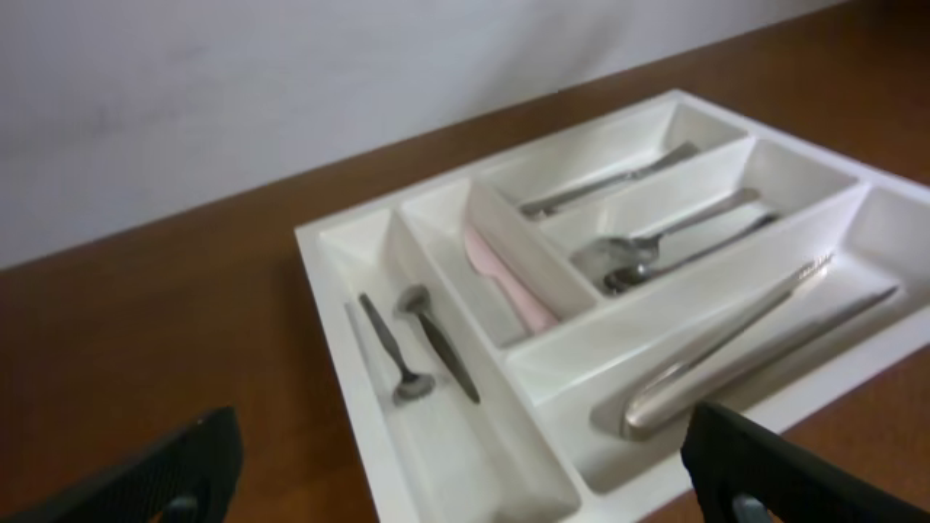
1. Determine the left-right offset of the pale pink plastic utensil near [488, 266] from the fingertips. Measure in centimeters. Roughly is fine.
Right: 2 centimeters
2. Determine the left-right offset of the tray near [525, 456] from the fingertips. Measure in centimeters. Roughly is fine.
Right: 4 centimeters
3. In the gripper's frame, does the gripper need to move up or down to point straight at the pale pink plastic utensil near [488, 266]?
Down
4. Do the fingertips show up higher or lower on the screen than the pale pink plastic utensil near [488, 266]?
Lower
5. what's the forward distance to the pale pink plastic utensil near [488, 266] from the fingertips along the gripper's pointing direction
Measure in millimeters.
308 millimeters
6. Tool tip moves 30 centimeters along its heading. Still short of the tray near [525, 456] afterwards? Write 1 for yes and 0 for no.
0
